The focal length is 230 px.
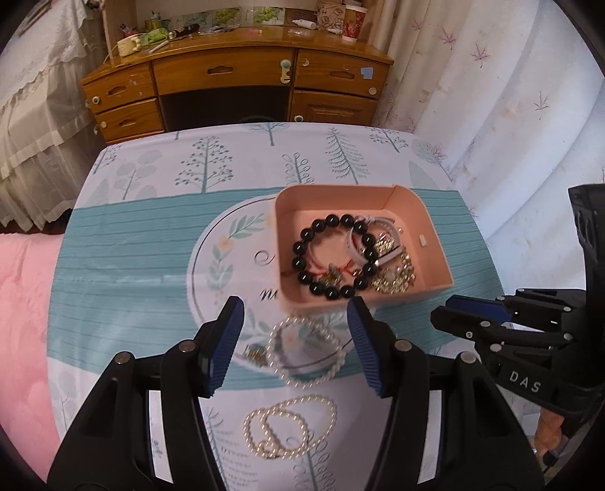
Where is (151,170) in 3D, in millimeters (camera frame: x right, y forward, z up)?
(-221, 295, 101)

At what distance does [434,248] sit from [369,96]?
755 millimetres

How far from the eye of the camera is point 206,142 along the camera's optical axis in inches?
13.09

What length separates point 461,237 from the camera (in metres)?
0.29

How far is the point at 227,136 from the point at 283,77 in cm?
49.7

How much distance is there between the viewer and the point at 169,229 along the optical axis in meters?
0.25

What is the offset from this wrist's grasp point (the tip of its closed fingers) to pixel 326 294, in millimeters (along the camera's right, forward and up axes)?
(29, 87, -20)

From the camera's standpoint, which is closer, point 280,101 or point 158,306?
point 158,306

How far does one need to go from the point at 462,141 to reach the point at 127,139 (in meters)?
1.19

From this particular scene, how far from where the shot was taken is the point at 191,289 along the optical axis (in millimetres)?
218

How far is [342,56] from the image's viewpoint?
59.4 centimetres

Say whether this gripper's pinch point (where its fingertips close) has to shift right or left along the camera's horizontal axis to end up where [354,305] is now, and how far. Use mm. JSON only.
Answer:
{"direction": "right", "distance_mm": 27}

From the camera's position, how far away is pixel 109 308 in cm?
19.0

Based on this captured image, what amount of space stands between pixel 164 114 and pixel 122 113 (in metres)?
0.19

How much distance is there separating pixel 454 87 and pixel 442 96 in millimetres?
50

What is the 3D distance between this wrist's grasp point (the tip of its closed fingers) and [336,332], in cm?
10.9

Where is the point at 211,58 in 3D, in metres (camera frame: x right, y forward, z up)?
(-0.276, 0.554, 0.585)

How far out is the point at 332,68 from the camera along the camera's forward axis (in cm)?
63.5

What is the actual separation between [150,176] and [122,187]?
1.99 inches

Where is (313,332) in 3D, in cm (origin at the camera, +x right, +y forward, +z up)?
(1.6, 21.1, -9.2)

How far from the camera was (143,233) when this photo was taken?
9.54 inches

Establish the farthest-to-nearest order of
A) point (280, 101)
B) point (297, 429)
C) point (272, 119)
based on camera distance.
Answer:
1. point (272, 119)
2. point (280, 101)
3. point (297, 429)

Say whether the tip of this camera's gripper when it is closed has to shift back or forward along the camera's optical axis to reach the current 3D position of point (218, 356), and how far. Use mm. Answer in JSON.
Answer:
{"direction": "back", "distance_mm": 56}

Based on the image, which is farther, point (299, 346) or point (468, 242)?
point (468, 242)

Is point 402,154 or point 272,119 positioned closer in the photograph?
point 402,154

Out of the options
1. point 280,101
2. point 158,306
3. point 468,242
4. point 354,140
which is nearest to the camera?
point 158,306

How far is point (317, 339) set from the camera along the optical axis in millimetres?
208
